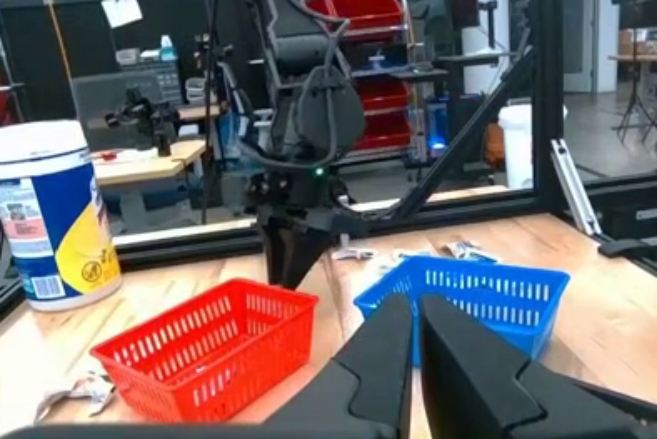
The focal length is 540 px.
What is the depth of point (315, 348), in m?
0.491
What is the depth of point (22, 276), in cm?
62.8
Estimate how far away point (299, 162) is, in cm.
49.2
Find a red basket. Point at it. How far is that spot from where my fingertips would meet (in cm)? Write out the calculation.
Where the fingertips would meet: at (418, 321), depth ≈ 11.0 cm
Red basket: at (190, 379), depth ≈ 36.6 cm
Ahead = object depth − fingertip depth = 36.6 − 11.0 = 25.6 cm
Right of the fingertips ≈ -13.1 cm
Down from the fingertips ≈ 8.5 cm
Distance = √(ahead² + right² + down²) = √(25.6² + (-13.1)² + 8.5²) = 30.0 cm
